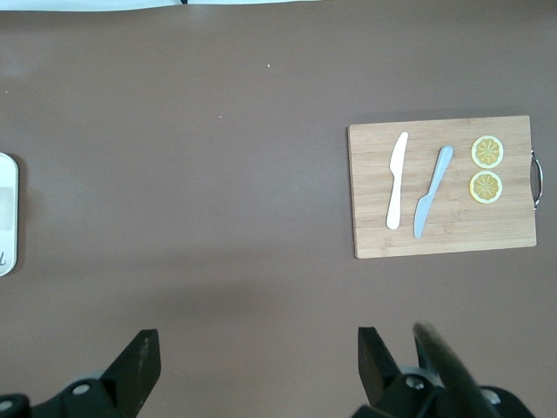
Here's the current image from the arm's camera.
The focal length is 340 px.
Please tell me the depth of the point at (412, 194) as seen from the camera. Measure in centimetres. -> From where the picture was taken, the point at (412, 194) is about 59.7cm away.
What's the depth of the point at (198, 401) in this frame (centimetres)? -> The z-distance from the camera to the point at (198, 401) is 60.0cm.
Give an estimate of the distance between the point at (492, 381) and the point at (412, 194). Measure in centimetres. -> The point at (412, 194) lies at a distance from the point at (492, 381) of about 37.4cm.
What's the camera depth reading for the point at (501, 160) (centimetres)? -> The z-distance from the camera to the point at (501, 160) is 60.1cm.
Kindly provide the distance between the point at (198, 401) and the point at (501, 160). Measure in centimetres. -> A string stretched from the point at (198, 401) to the point at (501, 160) would measure 69.7cm.
